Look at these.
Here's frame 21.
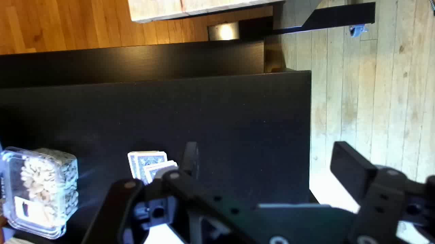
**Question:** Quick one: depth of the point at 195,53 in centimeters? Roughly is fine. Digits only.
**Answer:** 59

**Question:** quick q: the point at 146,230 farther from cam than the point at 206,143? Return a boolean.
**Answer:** false

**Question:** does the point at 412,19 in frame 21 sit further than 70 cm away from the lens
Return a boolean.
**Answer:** true

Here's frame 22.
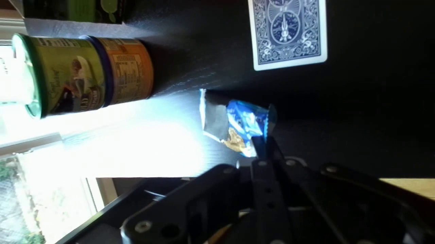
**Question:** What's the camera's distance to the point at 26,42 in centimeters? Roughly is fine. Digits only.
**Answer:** 23

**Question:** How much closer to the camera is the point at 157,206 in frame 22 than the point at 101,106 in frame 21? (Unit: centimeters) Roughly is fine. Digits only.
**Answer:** 42

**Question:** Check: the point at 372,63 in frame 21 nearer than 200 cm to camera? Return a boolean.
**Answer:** true

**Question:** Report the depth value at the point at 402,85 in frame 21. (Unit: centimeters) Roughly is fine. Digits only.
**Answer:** 122

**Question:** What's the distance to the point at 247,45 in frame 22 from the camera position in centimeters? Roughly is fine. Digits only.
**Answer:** 22

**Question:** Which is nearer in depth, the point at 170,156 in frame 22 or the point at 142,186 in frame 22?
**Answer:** point at 170,156 in frame 22

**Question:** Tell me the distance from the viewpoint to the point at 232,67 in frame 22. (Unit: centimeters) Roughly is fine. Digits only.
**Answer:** 23

